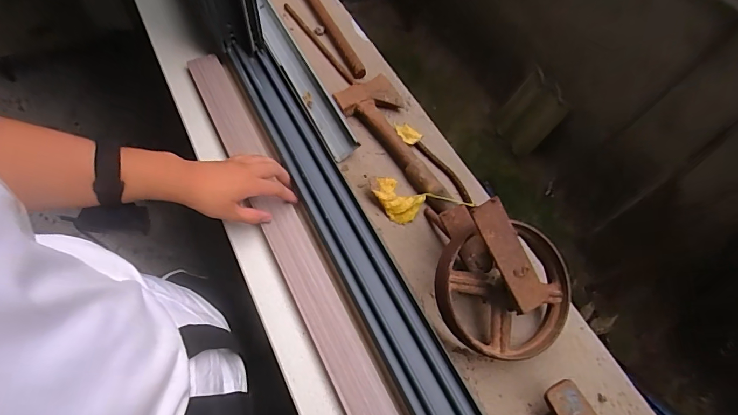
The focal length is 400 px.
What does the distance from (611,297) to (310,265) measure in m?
2.124

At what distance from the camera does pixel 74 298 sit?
26.8 centimetres

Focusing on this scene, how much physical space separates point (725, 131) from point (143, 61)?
252.4 centimetres

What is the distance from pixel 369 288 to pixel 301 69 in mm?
444

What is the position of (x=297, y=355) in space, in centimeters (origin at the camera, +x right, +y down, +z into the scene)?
(-8.9, 18.5, 49.4)

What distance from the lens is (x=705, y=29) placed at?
5.617 ft

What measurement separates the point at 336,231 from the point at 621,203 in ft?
6.891

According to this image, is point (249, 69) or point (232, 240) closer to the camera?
point (232, 240)

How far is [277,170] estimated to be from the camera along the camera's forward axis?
22.06 inches

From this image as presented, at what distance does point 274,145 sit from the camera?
2.109 feet

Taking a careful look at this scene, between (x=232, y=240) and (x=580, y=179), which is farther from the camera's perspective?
(x=580, y=179)

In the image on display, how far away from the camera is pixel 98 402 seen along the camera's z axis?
0.809 ft

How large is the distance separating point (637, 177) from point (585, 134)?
36.5 cm

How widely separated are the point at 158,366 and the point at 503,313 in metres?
0.392

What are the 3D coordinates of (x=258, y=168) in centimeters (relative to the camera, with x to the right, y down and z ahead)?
(-15.0, -5.3, 54.1)

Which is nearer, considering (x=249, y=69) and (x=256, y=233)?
(x=256, y=233)

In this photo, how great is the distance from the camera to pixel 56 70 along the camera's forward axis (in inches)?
72.48

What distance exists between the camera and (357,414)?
0.453 meters

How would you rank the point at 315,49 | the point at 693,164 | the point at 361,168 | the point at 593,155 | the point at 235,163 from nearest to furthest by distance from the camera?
the point at 235,163
the point at 361,168
the point at 315,49
the point at 693,164
the point at 593,155

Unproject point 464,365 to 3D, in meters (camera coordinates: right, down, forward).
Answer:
(0.124, 0.206, 0.519)

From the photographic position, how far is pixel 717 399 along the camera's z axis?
1826 millimetres

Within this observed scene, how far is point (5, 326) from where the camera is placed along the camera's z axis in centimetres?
20.4

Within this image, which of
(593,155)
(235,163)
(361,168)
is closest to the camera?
(235,163)
